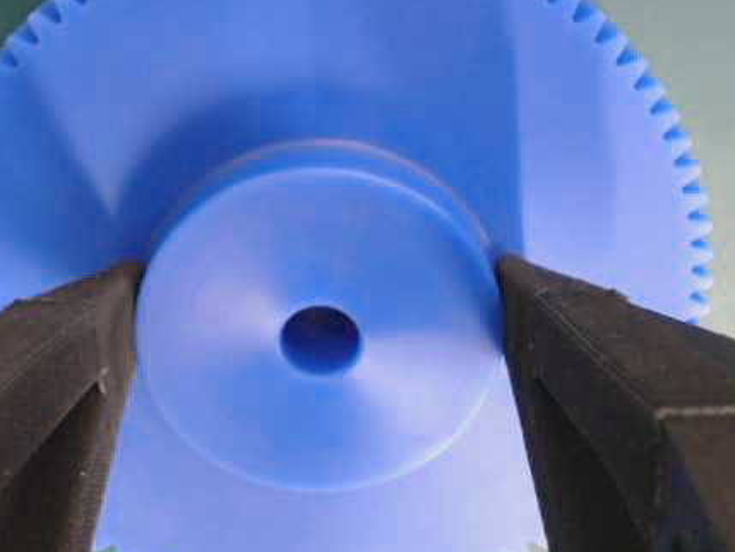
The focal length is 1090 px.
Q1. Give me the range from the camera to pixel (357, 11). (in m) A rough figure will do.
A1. 0.16 m

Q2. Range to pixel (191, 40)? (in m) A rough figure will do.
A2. 0.16 m

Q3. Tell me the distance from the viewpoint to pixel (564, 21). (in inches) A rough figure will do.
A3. 6 in

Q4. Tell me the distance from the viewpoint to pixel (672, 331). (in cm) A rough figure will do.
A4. 12 cm

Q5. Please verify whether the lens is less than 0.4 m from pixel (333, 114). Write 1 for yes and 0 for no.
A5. 1

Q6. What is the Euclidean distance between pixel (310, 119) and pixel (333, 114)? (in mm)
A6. 3 mm

